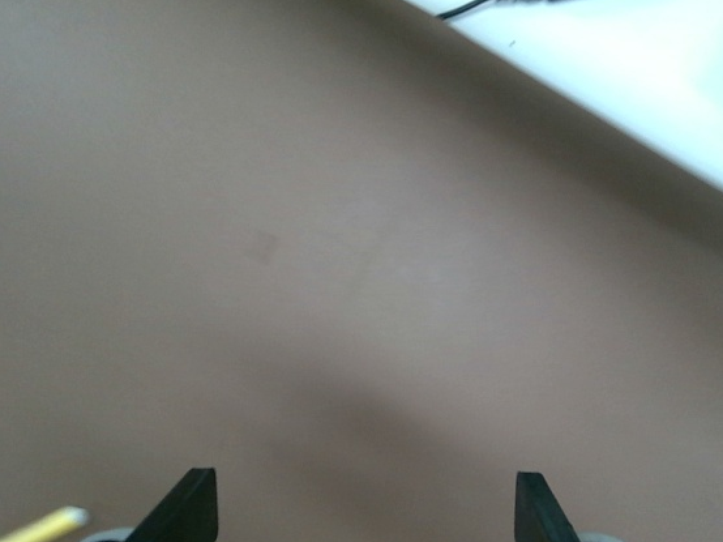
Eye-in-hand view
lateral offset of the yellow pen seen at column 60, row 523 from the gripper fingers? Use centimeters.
30.2 left
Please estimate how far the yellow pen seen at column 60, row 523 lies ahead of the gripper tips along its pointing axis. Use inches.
11.1
